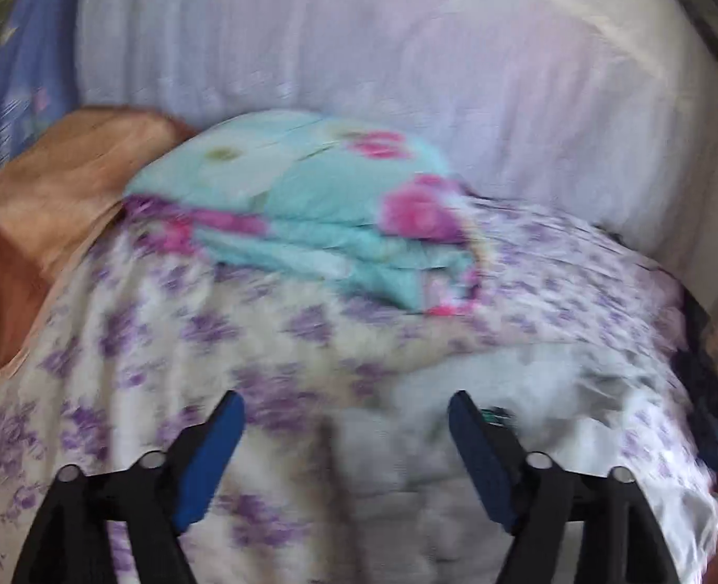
> distance from the spot at pixel x=475, y=198 to the spot at pixel x=132, y=268? Measure in m. Round it.
0.68 m
> Please give distance of the spot at pixel x=182, y=139 from the spot at pixel x=418, y=191. Measure in m. Round it.
0.41 m
> farther from camera: the spot at pixel x=132, y=268 than the spot at pixel x=475, y=198?
no
> For this image, is the camera closer to the spot at pixel x=182, y=139 or not, when compared with the spot at pixel x=346, y=91?
yes
> what depth is the spot at pixel x=278, y=295 at
Measure in m. Round it.
0.31 m
> I'm checking: the spot at pixel x=376, y=264 further than 0.4 m from the camera?
no
